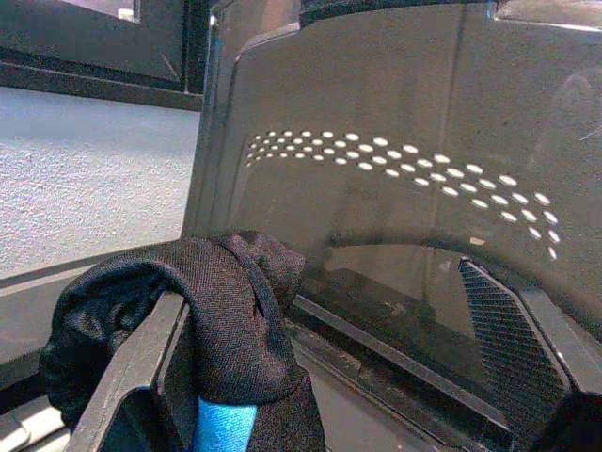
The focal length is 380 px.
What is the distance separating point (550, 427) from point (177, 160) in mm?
585

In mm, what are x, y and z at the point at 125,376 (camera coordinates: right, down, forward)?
(-32, 28, 69)

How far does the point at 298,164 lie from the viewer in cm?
33.3

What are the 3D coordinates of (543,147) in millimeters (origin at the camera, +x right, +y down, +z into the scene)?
(130, -39, 203)

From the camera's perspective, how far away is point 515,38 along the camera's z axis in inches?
7.95

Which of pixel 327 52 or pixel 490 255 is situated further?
pixel 327 52

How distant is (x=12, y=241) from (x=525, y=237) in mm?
530

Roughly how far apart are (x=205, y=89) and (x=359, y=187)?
0.716 ft

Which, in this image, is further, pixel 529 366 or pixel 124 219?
pixel 124 219

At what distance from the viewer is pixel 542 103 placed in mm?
200

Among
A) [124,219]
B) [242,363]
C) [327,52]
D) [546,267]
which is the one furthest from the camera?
[124,219]

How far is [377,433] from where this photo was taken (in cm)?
27.0

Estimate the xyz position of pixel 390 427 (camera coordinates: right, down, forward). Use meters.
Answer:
(0.064, 0.147, 0.269)

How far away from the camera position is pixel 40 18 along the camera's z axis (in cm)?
44.2

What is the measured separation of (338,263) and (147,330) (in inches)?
9.72

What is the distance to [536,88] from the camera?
20.0 centimetres

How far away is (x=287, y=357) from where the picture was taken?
0.329 feet

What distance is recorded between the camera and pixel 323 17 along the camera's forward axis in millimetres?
283

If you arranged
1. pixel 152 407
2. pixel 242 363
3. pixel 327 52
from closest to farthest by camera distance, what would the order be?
pixel 152 407 < pixel 242 363 < pixel 327 52

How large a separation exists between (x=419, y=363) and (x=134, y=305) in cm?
23.8

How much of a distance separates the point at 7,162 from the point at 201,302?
470 millimetres

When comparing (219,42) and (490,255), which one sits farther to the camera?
(219,42)

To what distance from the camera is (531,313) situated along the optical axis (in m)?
0.080
